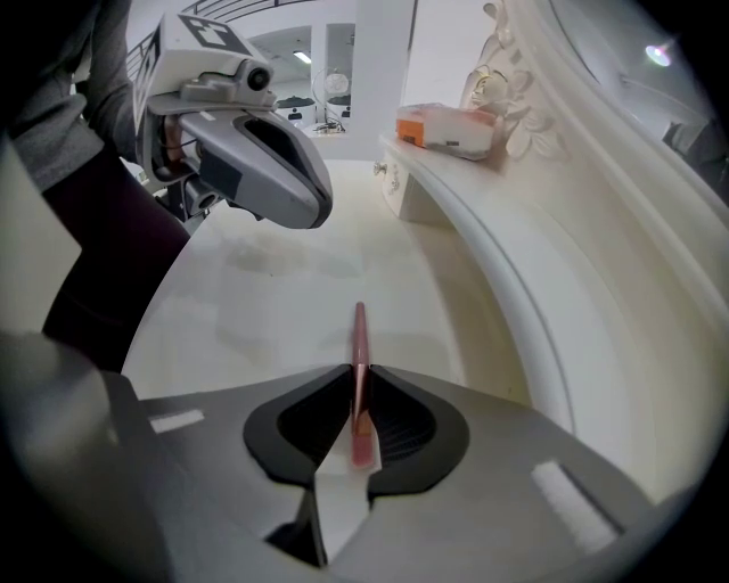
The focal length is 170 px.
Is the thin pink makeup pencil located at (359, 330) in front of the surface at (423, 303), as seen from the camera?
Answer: Yep
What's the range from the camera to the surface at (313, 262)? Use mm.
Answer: Approximately 167 mm
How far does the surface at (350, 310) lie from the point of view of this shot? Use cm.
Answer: Approximately 13.9 cm
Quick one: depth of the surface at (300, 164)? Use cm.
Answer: Approximately 9.2 cm
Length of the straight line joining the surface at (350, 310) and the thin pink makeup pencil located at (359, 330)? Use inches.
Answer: Approximately 0.8 in
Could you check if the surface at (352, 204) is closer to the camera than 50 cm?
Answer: Yep
